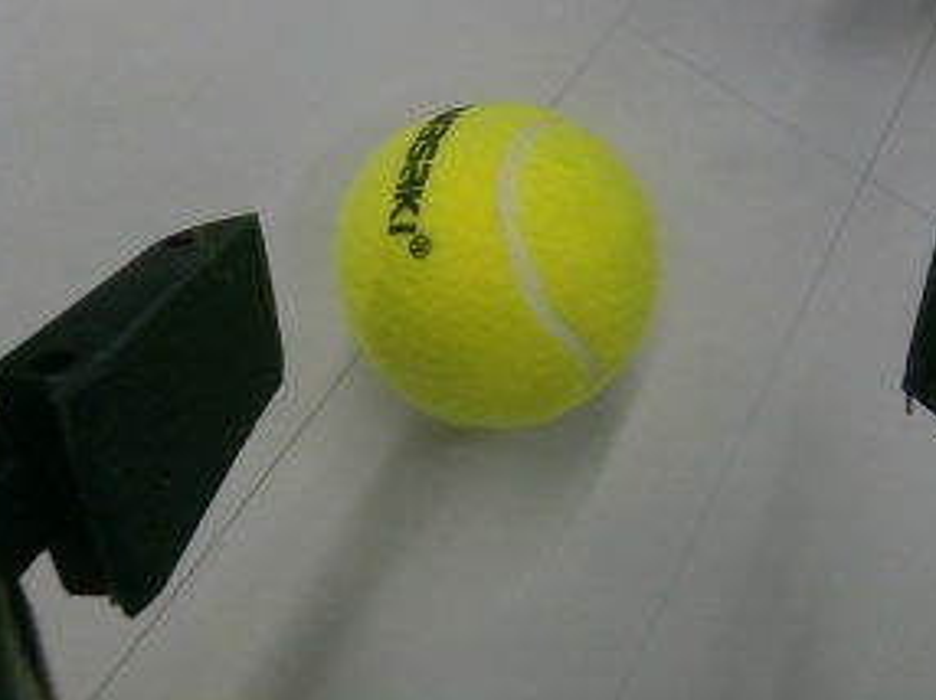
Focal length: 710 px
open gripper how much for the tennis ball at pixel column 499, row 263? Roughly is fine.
6 cm.
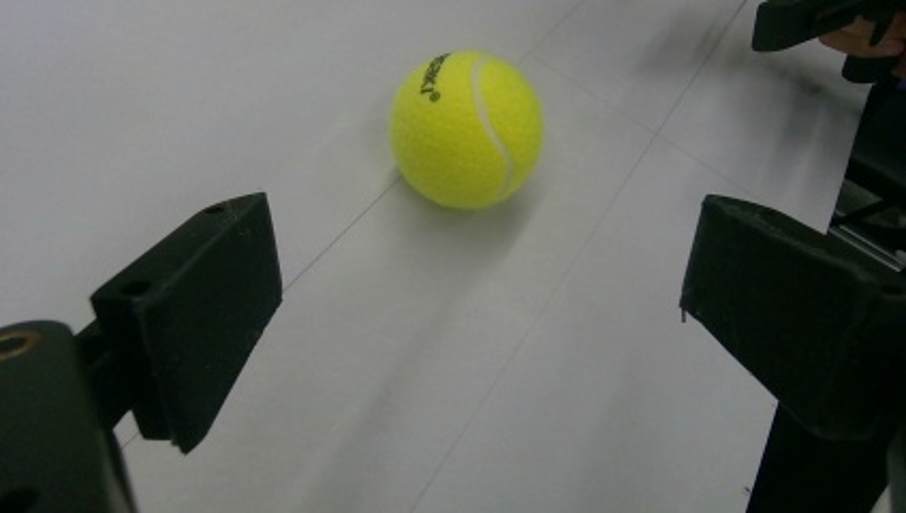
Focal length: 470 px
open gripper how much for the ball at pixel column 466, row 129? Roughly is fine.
6 cm.
